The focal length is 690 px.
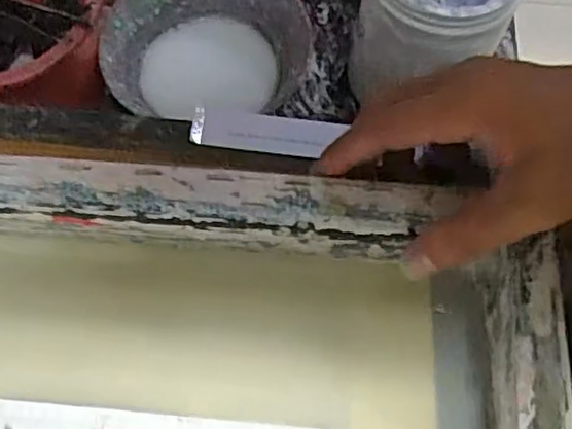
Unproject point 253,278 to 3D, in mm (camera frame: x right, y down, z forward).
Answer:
(-17, 32, 349)

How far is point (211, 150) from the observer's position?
380 mm

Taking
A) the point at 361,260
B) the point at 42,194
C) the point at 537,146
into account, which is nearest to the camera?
the point at 537,146

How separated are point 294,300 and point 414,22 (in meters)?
0.204

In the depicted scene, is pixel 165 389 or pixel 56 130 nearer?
pixel 165 389

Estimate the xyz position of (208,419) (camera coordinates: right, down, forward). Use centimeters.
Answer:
(-3.6, 9.3, 32.0)

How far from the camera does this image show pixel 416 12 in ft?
1.423

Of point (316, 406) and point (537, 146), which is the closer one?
point (537, 146)

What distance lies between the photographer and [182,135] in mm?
387

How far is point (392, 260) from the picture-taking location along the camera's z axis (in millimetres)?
353

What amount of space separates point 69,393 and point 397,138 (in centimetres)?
19.0

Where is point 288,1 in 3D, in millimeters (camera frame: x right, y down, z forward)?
(2, -167, 536)

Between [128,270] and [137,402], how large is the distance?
65 millimetres

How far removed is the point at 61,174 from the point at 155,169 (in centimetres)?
4.5

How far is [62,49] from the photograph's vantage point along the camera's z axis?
43.5cm

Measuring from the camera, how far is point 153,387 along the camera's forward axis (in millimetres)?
323

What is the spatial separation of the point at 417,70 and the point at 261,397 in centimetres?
26.5

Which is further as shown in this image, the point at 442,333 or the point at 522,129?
the point at 442,333

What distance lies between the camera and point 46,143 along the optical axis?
37.6 cm

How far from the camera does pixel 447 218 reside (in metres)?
0.329

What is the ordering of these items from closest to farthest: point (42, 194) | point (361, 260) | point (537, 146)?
1. point (537, 146)
2. point (42, 194)
3. point (361, 260)

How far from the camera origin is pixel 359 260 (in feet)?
1.163
